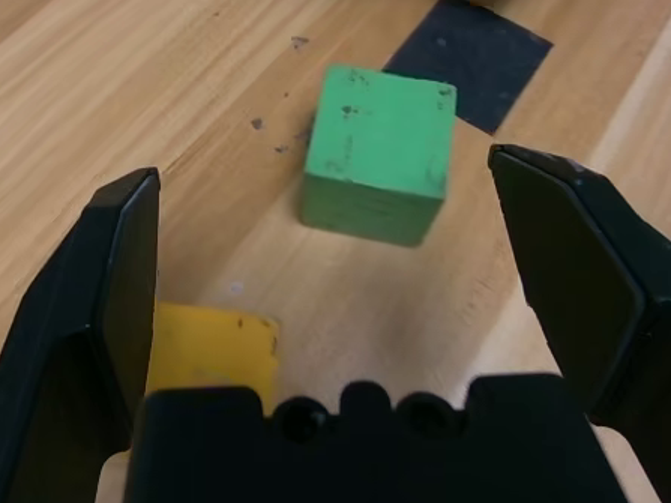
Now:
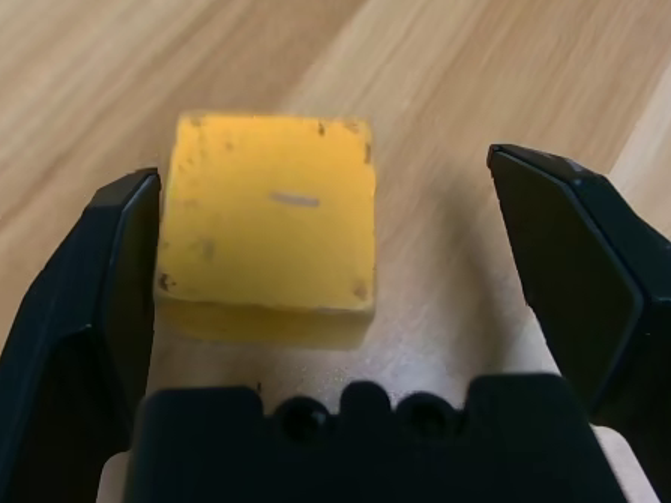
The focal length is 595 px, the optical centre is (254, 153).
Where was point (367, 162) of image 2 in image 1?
[275, 351]
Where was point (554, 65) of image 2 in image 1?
[454, 231]
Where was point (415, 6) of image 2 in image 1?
hidden
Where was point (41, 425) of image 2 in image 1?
on the gripper
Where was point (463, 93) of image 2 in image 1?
[377, 256]
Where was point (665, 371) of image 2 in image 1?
on the gripper
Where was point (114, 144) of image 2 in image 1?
hidden
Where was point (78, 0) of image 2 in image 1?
[62, 159]
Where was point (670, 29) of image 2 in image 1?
hidden
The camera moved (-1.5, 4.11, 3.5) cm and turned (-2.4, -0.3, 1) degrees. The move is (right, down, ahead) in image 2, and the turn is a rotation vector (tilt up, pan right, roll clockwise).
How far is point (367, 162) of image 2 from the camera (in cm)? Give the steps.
Same point in image 1: (275, 351)
Lens distortion: small
Without the rotation = (275, 351) rotated by (2.4, 0.3, -1) degrees = (281, 323)
Shift in y = 323 − 162 = 161 px
Pixels from centre = 323 − 153 = 170 px
Depth = (focal length × move down − pixels from centre × move ahead) / shift = (595 × 4.11 − 170 × 3.5) / 161 = (2445.45 − 595) / 161 = 1850.45 / 161 = 11.5 cm
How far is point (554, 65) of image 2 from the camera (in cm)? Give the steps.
Same point in image 1: (454, 231)
Lens distortion: small
Without the rotation = (454, 231) rotated by (2.4, 0.3, -1) degrees = (458, 202)
Shift in y = 202 − 65 = 137 px
Pixels from centre = 202 − 153 = 49 px
Depth = (focal length × move down − pixels from centre × move ahead) / shift = (595 × 4.11 − 49 × 3.5) / 137 = (2445.45 − 171.5) / 137 = 2273.95 / 137 = 16.6 cm
